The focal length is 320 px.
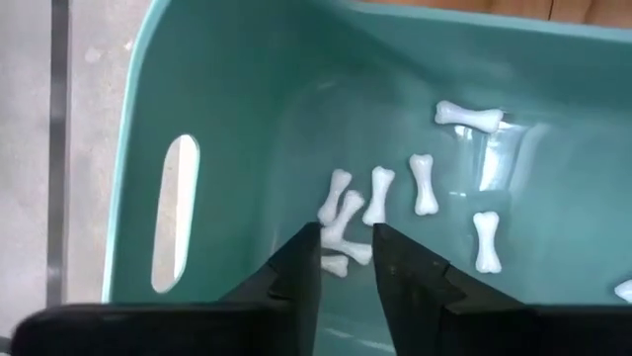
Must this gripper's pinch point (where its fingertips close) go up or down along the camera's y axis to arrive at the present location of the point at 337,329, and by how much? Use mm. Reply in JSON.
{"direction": "down", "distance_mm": 50}

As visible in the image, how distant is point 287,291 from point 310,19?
0.077 metres

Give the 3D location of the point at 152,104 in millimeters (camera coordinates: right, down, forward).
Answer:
(-40, -19, 77)

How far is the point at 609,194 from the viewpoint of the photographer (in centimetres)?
12.2

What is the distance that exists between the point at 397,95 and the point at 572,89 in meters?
0.060

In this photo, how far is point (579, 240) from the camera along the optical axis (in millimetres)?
126

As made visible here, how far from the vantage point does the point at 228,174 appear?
11.6cm

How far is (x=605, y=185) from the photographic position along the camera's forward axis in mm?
122

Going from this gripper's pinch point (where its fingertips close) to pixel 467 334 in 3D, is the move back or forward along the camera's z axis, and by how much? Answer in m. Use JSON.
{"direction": "back", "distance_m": 0.058}

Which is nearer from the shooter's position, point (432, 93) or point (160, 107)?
point (160, 107)

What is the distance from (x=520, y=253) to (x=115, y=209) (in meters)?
0.145

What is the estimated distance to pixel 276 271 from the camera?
0.231 feet

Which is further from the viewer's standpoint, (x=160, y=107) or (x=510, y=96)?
(x=510, y=96)

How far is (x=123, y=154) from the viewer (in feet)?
0.246

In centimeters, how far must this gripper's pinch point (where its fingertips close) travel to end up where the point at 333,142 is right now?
4.7

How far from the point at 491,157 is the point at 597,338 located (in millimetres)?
104

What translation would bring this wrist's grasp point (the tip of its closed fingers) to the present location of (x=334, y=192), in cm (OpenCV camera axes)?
(-0.3, -1.4, 3.1)

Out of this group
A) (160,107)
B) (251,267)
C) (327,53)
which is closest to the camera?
(160,107)

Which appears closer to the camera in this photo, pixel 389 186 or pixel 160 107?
pixel 160 107

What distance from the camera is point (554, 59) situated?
9.3 cm

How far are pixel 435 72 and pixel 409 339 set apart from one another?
3.64 inches

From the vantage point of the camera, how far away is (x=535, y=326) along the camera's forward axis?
37 millimetres

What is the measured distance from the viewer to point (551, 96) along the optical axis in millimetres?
117

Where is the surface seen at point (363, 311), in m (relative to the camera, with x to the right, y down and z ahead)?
(0.020, 0.059, 0.144)

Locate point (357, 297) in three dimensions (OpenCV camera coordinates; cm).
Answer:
(1.8, 5.2, 14.4)

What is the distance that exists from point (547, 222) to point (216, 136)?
5.17 inches

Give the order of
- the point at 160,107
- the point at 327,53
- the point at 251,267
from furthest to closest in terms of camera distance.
the point at 251,267 > the point at 327,53 > the point at 160,107
